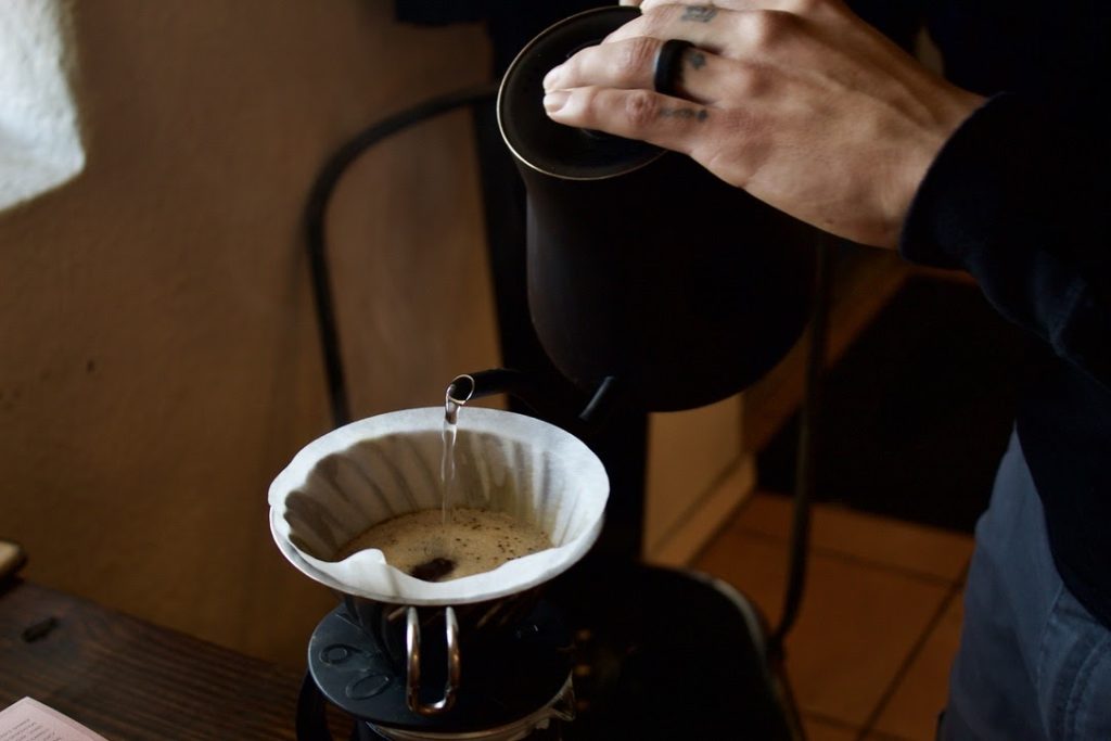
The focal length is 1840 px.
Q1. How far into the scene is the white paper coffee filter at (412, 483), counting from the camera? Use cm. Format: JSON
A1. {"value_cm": 69.8}

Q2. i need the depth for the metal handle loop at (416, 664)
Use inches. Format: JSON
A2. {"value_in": 23.9}

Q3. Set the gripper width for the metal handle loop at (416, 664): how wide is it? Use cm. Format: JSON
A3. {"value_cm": 1.7}

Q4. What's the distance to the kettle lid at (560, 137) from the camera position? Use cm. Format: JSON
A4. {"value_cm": 69.2}

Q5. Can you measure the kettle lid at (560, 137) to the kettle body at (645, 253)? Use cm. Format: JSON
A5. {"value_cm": 5.5}

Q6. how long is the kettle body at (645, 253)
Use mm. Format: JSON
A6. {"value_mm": 151}

